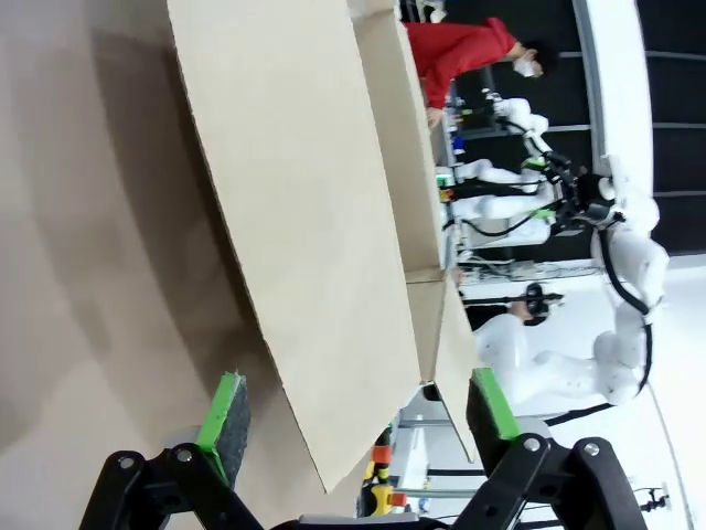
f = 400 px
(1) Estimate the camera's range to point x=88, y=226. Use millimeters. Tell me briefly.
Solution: Around 157 mm.
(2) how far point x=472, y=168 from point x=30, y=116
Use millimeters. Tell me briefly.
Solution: Somewhere around 2894 mm.
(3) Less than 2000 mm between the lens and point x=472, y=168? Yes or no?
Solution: No.
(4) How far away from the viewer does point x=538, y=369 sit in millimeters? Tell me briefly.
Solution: 910 mm, roughly.
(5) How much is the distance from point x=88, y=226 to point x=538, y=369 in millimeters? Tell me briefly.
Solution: Close to 992 mm.
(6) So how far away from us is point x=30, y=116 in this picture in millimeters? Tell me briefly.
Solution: Roughly 122 mm.
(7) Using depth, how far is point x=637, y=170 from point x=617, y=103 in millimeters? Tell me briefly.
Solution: Roughly 782 mm.
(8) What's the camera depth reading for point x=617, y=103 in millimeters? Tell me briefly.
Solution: Approximately 3239 mm.
